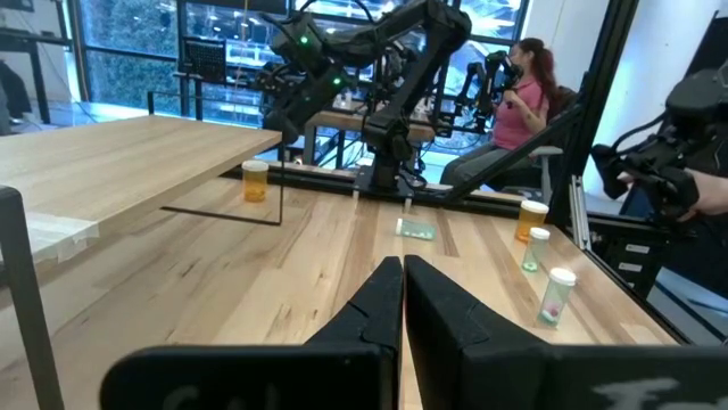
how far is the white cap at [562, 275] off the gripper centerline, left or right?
20.5 centimetres right, approximately.

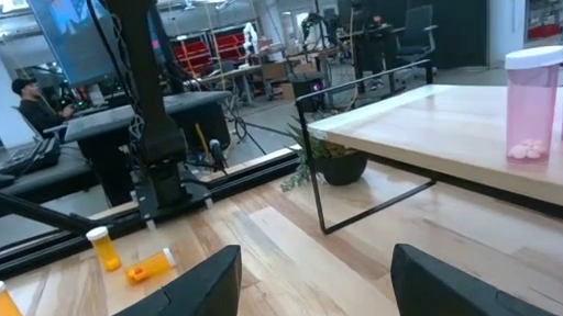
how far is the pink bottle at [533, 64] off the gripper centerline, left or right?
12.3 centimetres right, approximately.

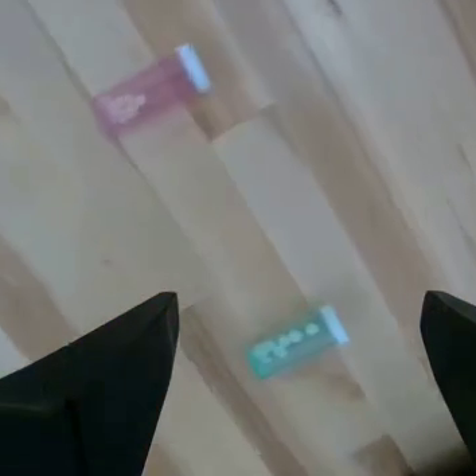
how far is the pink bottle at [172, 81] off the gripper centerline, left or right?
6.1 centimetres left, approximately.

